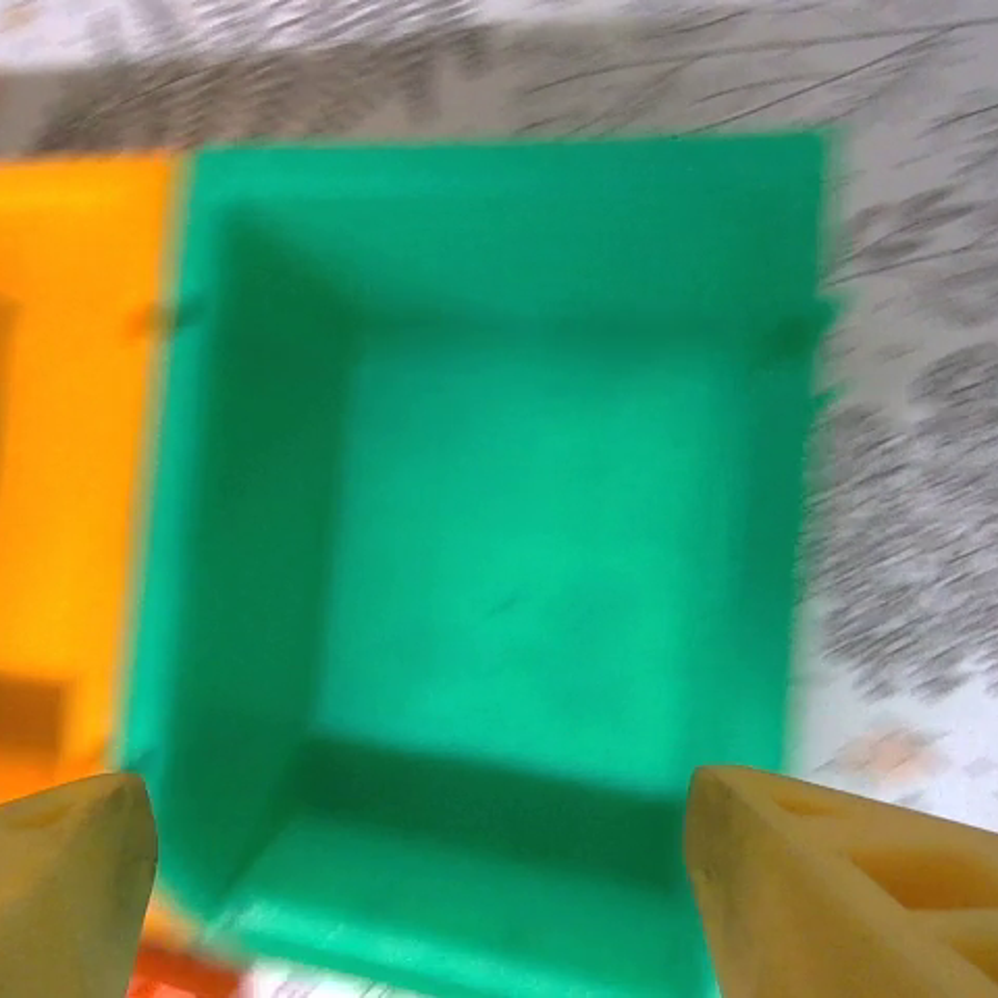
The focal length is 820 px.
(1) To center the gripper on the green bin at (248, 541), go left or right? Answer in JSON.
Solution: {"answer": "left"}
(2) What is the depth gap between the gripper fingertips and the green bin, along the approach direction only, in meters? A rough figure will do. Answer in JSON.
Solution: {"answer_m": 0.09}
